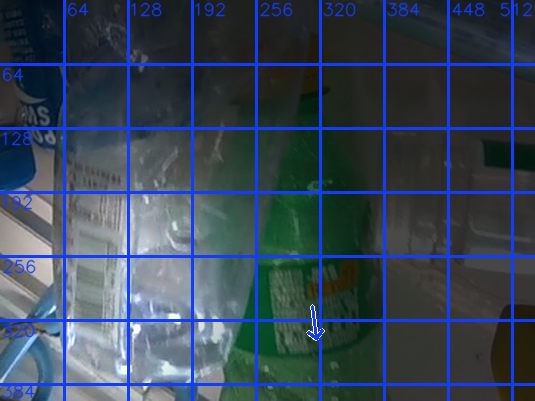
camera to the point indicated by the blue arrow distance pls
17.0 cm
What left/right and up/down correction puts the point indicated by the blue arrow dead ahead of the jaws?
2.2 cm to the right; 6.1 cm down
